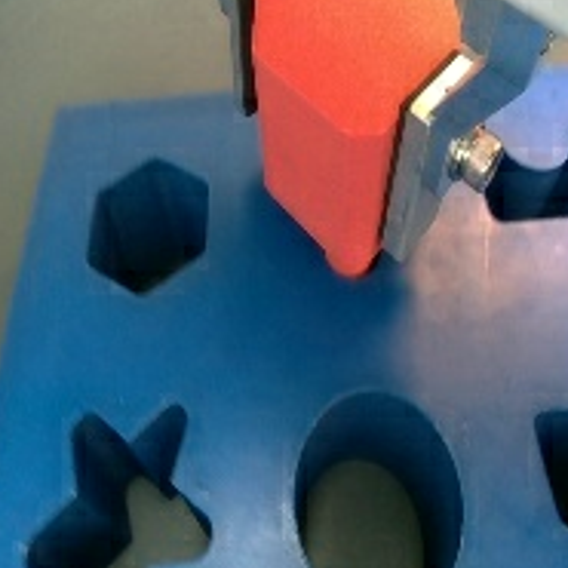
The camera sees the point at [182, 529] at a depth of 6.6 inches.
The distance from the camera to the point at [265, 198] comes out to 6.5 inches.
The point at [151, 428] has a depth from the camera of 5.4 inches.
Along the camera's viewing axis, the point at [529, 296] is 5.8 inches out.
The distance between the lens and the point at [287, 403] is 5.3 inches.
